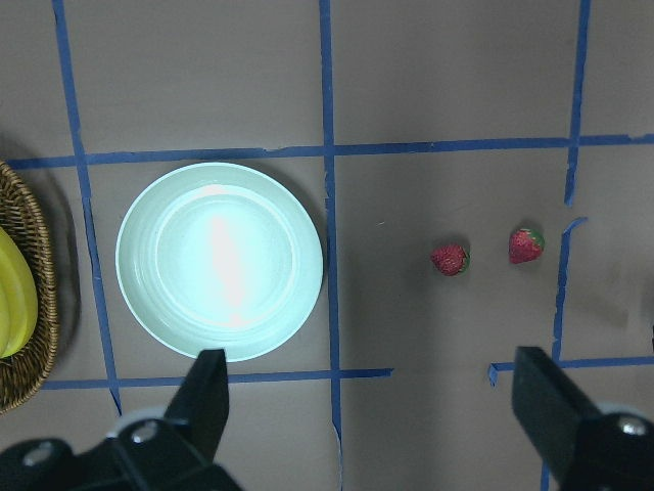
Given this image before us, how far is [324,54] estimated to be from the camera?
1.448ft

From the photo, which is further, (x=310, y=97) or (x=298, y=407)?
(x=298, y=407)

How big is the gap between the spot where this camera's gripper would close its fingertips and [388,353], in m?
0.360

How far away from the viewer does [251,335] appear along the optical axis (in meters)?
0.490

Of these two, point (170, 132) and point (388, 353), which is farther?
point (388, 353)

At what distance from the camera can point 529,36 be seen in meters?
0.442

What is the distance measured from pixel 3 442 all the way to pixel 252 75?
47.8 centimetres

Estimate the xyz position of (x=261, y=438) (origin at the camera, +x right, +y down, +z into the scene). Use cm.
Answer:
(-8.2, 21.4, 52.7)

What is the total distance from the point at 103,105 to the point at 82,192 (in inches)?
3.40

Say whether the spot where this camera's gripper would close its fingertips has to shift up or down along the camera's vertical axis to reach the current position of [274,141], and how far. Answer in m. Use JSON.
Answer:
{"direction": "up", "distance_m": 0.136}

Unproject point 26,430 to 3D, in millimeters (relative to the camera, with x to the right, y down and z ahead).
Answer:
(-337, 203, 518)

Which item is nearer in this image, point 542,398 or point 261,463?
point 542,398

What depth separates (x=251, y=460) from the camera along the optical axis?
53.3 cm

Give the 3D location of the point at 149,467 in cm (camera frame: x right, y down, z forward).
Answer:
(-3.4, 4.1, 8.7)

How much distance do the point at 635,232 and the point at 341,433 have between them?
37.3 cm

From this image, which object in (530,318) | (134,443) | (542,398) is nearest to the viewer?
(134,443)

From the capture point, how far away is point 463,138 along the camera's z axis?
461 millimetres

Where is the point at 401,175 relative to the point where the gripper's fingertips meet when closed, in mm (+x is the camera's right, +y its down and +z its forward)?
(53, -106, 308)

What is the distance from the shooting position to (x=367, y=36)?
43.9cm

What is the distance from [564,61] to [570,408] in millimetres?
429

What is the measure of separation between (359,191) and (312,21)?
161 millimetres

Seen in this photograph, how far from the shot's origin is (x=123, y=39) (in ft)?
1.425

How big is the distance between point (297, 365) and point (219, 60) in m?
0.313

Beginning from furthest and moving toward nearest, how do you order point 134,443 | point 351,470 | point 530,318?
point 351,470 → point 530,318 → point 134,443

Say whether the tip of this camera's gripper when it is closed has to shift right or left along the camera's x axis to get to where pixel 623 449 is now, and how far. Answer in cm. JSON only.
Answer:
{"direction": "right", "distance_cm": 4.5}

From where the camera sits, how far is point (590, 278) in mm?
495

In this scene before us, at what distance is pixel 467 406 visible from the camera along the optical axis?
0.523 meters
